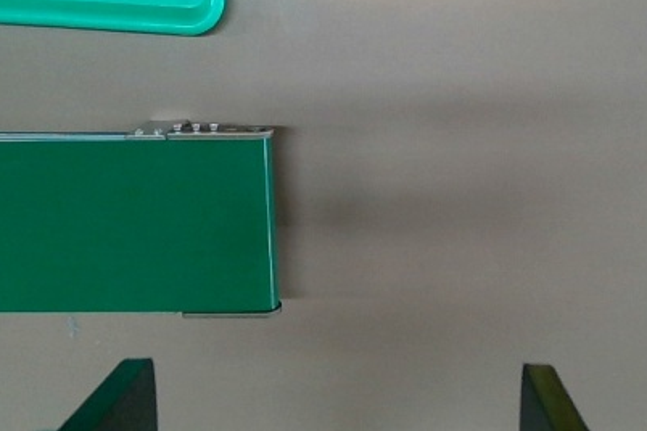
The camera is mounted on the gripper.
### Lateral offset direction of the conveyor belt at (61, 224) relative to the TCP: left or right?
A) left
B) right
A

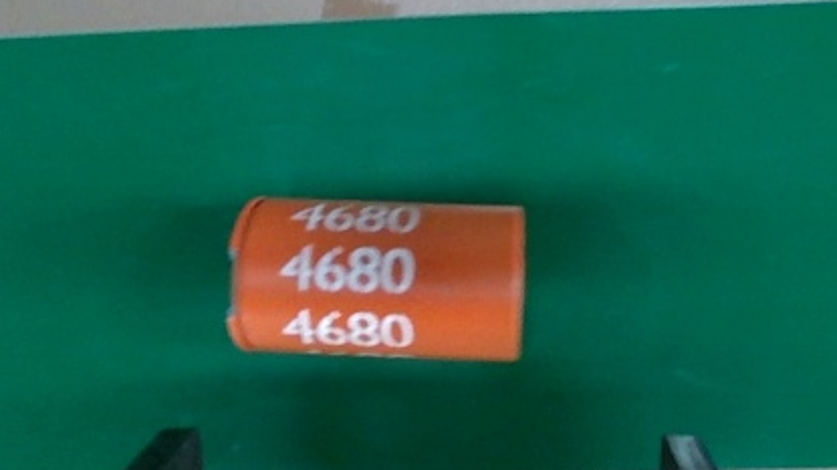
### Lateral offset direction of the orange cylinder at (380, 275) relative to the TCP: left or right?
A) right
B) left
B

